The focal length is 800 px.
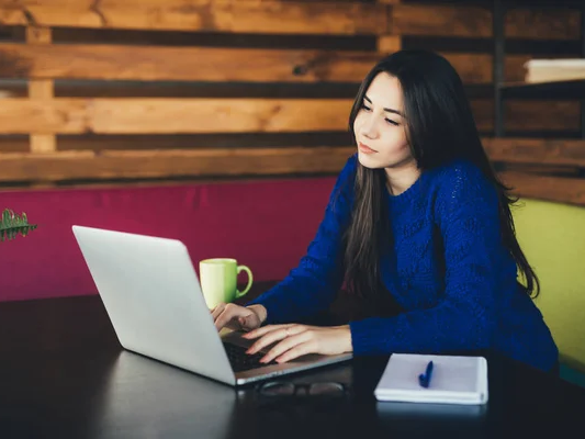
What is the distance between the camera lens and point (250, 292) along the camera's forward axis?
177cm

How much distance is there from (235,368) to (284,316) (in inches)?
15.3

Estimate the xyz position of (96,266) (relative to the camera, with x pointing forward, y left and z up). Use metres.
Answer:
(1.27, 0.31, -0.07)

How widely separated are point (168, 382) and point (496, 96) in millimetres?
2349

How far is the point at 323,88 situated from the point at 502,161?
785 millimetres

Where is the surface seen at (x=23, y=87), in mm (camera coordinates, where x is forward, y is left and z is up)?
(2936, 978, 481)

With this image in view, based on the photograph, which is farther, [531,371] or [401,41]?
[401,41]

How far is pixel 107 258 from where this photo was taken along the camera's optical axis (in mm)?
1215

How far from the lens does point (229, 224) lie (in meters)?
2.38

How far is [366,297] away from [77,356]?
2.29 ft

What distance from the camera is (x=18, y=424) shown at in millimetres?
973

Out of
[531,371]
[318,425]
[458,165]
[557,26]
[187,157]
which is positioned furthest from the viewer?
[557,26]

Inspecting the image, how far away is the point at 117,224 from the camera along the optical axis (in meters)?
2.27

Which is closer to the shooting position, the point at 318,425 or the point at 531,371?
the point at 318,425

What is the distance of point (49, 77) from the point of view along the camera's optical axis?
258 centimetres

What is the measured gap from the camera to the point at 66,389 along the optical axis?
110cm

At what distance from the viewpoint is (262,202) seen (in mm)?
2404

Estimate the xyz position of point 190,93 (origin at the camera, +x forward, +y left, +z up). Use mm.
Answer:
(3087, 392, 482)

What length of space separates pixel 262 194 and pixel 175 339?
1.28m

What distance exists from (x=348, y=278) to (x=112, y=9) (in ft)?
4.60

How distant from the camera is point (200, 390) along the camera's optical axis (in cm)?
108

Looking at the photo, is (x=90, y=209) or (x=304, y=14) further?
(x=304, y=14)

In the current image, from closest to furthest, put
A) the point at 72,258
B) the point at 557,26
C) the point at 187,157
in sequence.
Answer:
the point at 72,258, the point at 187,157, the point at 557,26
